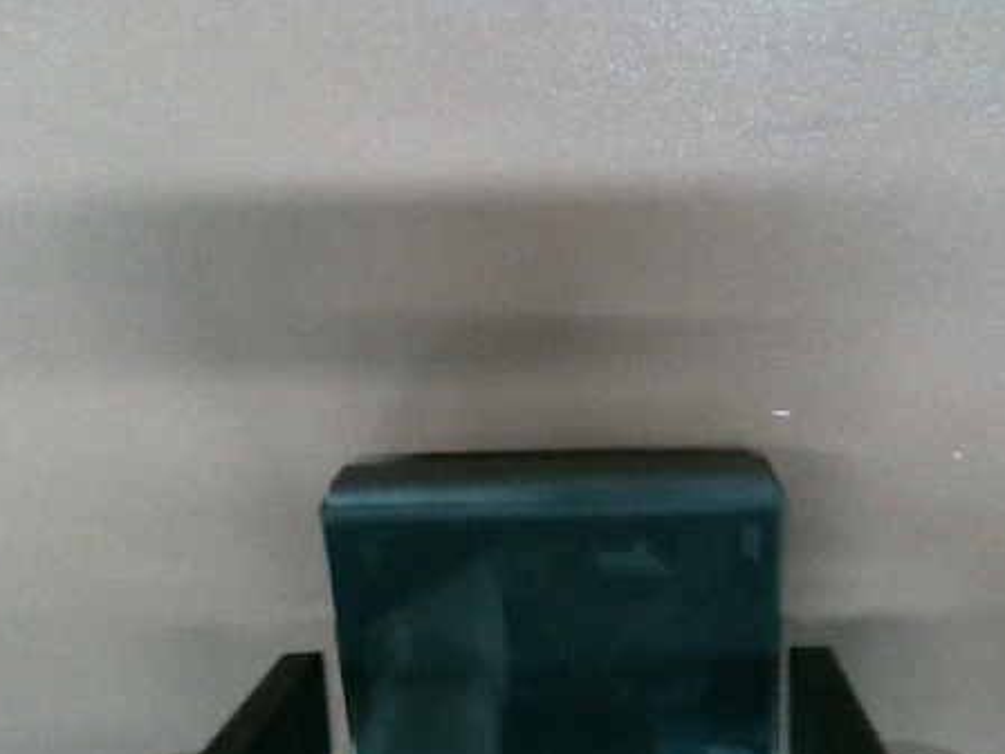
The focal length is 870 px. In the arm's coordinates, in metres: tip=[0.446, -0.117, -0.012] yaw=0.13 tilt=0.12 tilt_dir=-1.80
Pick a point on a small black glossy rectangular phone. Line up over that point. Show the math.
Small black glossy rectangular phone: at (555, 602)
Spot straight below the gripper: (558, 674)
Error right in the image ≈ 0.003 m
Error up in the image ≈ 0.031 m
Image right, in the arm's axes = (cos(yaw), sin(yaw)) = (cos(0.13), sin(0.13)) = (0.992, 0.130)
Image up, in the arm's axes = (-sin(yaw), cos(yaw)) = (-0.130, 0.992)
Move = error right * image right + error up * image up = 0.003 * (0.992, 0.130) + 0.031 * (-0.130, 0.992) = (-0.001, 0.031) m
Goal = tip + move = (0.446, -0.117) + (-0.001, 0.031) = (0.445, -0.086) m
Distance to move = sqrt((-0.001)^2 + 0.031^2) = 0.031 m
Lined up before the move (within 0.02 m)? 0.031 >= 0.02, so no
